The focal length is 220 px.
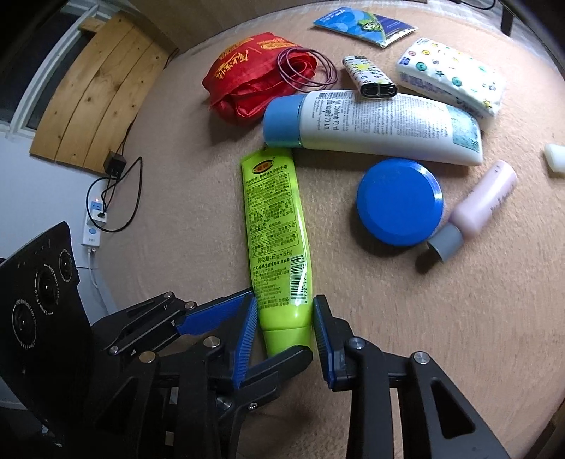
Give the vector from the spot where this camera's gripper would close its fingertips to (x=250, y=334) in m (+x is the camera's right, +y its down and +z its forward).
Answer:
(-0.017, 0.006, -0.033)

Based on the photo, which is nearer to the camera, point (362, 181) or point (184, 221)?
point (362, 181)

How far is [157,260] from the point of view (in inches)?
8.89

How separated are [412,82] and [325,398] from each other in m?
0.221

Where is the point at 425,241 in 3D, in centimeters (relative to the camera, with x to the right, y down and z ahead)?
(7.9, -0.2, 10.3)

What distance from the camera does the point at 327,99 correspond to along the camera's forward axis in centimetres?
11.0

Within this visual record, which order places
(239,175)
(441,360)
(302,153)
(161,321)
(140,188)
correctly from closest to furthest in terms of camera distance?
(441,360), (161,321), (302,153), (239,175), (140,188)

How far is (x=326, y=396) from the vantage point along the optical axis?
0.118 meters

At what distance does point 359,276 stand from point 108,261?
0.452 m

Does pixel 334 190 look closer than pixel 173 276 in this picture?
Yes

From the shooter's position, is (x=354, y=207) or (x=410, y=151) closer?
(x=410, y=151)

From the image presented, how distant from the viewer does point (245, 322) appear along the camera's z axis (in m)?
0.093

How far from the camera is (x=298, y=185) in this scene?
0.146 meters

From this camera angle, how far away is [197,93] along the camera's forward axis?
0.242 metres

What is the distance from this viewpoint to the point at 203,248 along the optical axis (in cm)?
18.6

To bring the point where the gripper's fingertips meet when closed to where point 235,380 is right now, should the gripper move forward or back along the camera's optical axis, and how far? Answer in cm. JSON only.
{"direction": "back", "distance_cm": 6.4}

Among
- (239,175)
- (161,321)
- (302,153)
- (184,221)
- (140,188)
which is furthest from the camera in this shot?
(140,188)

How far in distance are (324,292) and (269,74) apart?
0.567ft

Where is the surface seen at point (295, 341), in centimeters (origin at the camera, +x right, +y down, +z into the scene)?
(0.7, 5.5, 11.5)

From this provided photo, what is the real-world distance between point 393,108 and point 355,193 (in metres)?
0.059

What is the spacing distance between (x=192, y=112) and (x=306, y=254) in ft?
0.835

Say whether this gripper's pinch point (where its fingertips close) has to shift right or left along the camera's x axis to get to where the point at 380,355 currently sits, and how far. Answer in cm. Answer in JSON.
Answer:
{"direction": "right", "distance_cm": 3.5}

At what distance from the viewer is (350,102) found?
0.104 m

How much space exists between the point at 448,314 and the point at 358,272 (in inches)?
2.41

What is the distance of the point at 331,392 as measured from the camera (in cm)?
11.8

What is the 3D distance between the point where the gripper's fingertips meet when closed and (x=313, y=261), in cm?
3.2

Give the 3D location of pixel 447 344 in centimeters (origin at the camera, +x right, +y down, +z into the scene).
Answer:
(9.3, 5.7, 8.9)
